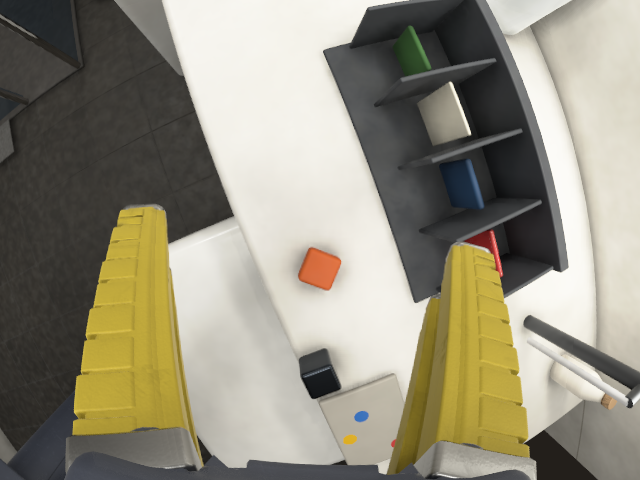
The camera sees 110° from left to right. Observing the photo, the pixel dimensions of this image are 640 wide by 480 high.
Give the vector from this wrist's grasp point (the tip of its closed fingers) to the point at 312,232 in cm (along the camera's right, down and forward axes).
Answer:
(-0.5, -2.2, 33.6)

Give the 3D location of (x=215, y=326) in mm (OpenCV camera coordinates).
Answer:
(-189, 156, 567)

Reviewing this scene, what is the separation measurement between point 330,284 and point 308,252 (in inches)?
2.17

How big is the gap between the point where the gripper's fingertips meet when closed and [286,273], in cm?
34.5

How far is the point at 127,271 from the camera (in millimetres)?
87

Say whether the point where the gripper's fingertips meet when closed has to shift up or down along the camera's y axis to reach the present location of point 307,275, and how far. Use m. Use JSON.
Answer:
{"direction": "down", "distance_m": 0.039}

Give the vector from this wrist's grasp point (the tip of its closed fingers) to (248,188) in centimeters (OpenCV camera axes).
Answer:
(-9.6, -8.5, 31.8)

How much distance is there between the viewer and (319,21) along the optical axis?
440mm

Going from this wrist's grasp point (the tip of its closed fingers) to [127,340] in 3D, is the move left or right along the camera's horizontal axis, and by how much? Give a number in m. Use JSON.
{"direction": "left", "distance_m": 0.039}

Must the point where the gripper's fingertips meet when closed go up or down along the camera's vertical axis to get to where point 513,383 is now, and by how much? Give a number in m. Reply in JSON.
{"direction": "down", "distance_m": 0.026}

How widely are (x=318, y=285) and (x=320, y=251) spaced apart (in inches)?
1.89

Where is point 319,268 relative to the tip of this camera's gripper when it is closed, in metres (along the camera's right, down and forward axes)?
(0.005, 0.029, 0.315)

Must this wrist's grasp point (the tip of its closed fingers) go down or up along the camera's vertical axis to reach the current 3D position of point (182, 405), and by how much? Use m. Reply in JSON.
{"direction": "down", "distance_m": 0.024}

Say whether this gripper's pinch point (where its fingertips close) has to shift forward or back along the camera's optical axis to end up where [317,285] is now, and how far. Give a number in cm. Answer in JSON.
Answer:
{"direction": "forward", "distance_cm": 31.9}

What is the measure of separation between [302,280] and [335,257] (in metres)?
0.057

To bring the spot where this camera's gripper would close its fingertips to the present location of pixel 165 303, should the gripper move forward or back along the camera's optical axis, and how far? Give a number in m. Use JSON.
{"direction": "back", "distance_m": 0.065}

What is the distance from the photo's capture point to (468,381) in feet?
0.235

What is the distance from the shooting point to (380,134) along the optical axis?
18.35 inches

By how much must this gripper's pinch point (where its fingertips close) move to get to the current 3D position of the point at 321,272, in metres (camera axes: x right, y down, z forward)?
(0.008, 0.035, 0.317)

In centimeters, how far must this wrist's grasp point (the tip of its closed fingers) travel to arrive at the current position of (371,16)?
35.6
